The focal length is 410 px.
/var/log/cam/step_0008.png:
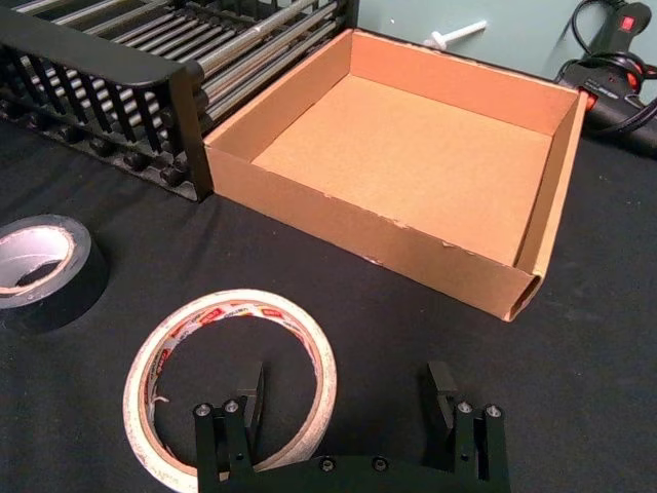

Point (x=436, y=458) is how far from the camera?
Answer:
around 6.7 in
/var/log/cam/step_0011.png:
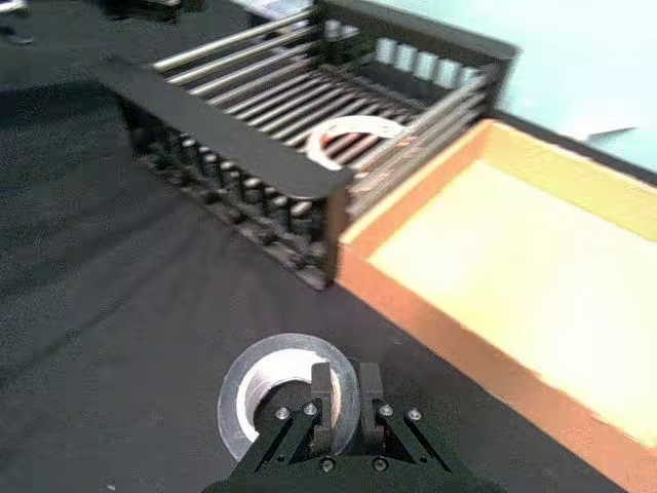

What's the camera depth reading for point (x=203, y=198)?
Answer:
around 12.1 in
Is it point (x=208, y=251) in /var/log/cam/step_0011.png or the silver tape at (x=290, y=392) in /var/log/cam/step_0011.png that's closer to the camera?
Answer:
the silver tape at (x=290, y=392) in /var/log/cam/step_0011.png
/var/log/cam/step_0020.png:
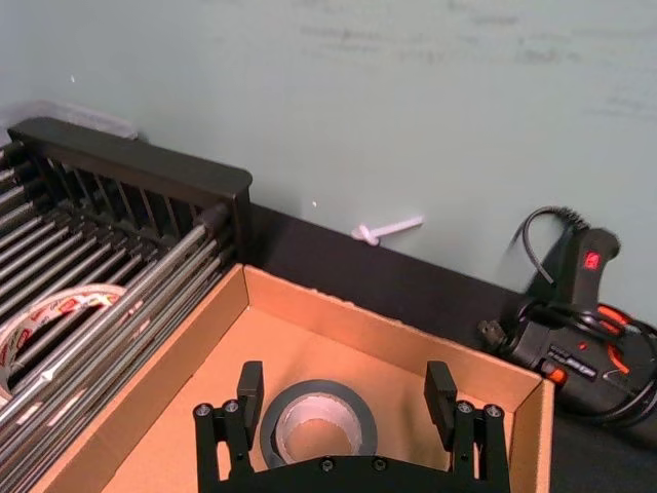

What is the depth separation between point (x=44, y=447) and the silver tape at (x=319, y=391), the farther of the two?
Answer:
around 2.0 in
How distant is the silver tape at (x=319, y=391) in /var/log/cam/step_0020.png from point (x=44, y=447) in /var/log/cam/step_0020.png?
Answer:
around 5.2 in
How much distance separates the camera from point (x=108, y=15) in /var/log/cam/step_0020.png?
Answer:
around 14.0 in
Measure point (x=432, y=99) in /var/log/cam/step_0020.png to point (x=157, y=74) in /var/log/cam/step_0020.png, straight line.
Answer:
around 10.1 in
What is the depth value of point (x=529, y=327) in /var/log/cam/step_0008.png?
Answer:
around 8.3 in
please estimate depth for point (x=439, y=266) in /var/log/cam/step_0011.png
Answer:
around 11.1 in
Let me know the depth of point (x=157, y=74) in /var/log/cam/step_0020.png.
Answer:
around 14.5 in
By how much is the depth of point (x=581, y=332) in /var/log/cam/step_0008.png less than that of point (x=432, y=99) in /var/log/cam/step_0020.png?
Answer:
2.2 in
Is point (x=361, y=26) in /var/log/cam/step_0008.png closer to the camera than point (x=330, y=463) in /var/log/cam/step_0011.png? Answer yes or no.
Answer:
no
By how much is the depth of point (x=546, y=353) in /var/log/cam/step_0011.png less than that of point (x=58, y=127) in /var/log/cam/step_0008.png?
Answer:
2.4 in
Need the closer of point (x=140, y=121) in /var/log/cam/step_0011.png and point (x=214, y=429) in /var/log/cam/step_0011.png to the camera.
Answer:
point (x=214, y=429) in /var/log/cam/step_0011.png
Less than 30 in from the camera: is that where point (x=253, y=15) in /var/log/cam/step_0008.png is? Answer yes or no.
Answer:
yes
